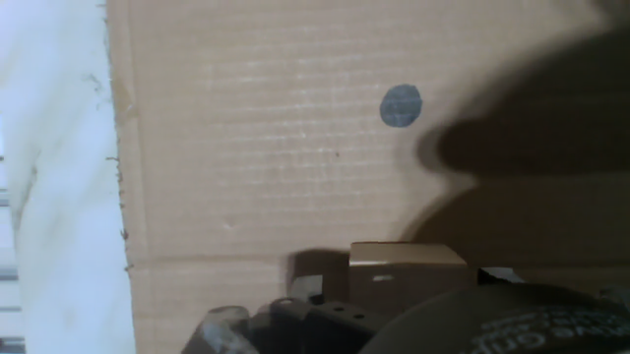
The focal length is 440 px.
Operator: Point column 87, row 266 and point column 120, row 49: distance?
1. 8 centimeters
2. 5 centimeters
3. 21 centimeters
4. 13 centimeters
Robot: 4
Operator: How far does the camera sit from point column 166, row 337?
1. 14 centimeters
2. 26 centimeters
Robot: 2
Operator: What's the straight distance from point column 146, row 52 over to point column 348, row 248?
1. 15 centimeters
2. 8 centimeters
Robot: 1
Operator: Check whether the distance from the camera to point column 87, row 266 is below 60 centimeters.
1. Yes
2. No
Robot: 1
Operator: Depth reading at point column 146, row 52?
1. 7 centimeters
2. 24 centimeters
3. 13 centimeters
Robot: 2
Operator: For this image, determine the depth of point column 68, row 337.
1. 27 centimeters
2. 19 centimeters
Robot: 1
